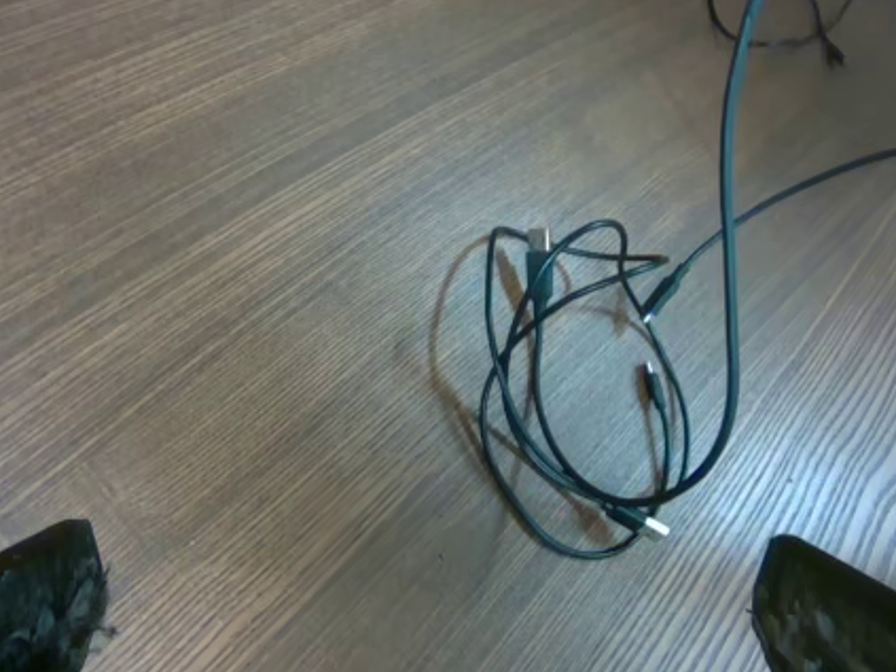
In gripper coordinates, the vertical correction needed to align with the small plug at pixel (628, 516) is 7 inches down.
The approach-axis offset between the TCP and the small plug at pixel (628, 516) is 8 inches.
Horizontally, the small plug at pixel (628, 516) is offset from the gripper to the right.
